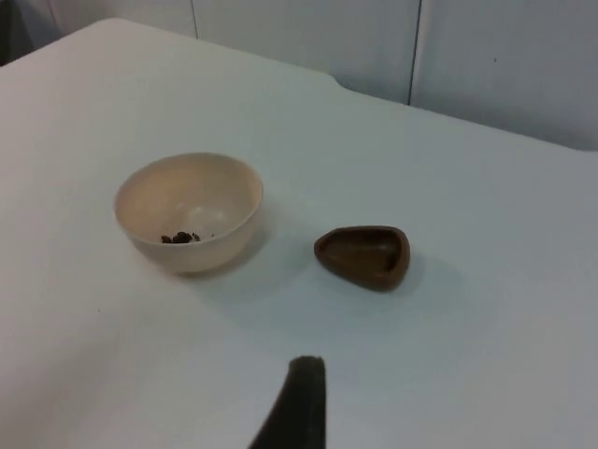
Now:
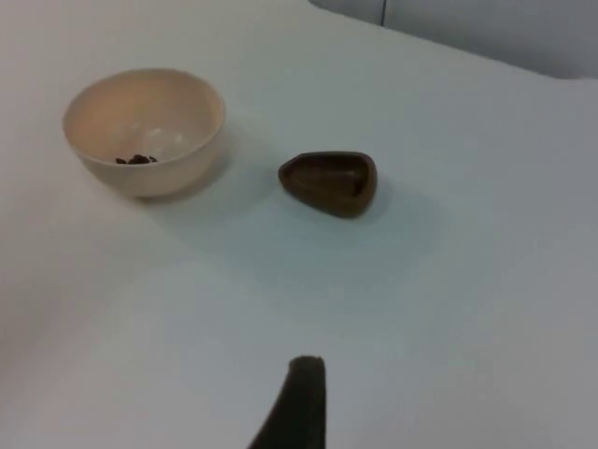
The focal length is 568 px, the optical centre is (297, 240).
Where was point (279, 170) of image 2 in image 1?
[315, 245]
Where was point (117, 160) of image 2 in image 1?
[162, 238]
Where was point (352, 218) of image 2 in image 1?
[386, 292]
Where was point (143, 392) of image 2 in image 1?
out of view
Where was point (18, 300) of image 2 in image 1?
[69, 375]
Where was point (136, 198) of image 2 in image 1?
[180, 274]
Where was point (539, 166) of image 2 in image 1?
[570, 238]
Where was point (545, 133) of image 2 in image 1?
[573, 205]
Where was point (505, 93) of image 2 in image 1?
[532, 166]
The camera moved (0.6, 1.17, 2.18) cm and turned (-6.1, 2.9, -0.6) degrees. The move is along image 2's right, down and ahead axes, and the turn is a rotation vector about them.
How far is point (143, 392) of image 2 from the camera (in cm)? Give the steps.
In image 1: out of view, so can't triangulate
Depth by eye ≈ 41.5 cm
